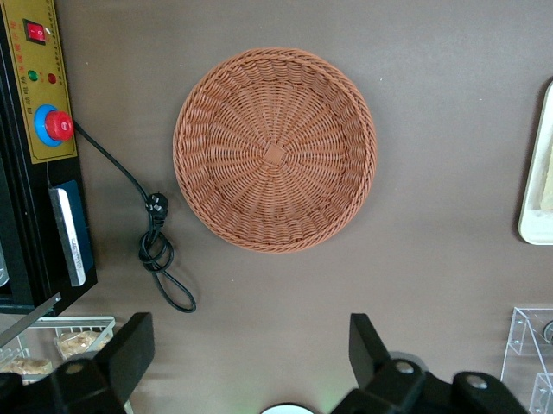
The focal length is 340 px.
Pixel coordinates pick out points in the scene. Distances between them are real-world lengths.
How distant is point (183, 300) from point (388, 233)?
1.259 feet

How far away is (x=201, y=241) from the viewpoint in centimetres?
58.1

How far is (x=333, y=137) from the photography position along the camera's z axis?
509 mm

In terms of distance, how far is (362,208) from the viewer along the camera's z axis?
54.9cm

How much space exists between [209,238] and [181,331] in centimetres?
20.1

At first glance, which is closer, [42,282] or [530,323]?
[42,282]

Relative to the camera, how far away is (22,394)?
0.099 m

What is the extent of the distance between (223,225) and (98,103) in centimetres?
27.6

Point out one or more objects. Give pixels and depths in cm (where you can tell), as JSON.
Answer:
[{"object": "basket", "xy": [275, 149], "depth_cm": 51.6}, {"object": "tray", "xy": [540, 172]}]

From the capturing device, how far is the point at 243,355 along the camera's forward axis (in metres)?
0.642

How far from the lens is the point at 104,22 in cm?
49.2

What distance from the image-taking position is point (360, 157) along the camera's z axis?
1.589 ft

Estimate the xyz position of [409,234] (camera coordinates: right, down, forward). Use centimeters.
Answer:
(21.7, 3.8, 55.8)

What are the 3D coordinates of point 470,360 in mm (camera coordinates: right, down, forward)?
(355, 276, 617)

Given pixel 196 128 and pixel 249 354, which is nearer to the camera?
pixel 196 128

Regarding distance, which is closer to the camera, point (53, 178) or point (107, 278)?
point (53, 178)

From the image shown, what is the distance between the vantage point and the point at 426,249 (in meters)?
0.564

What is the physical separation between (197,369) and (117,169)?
1.343 feet
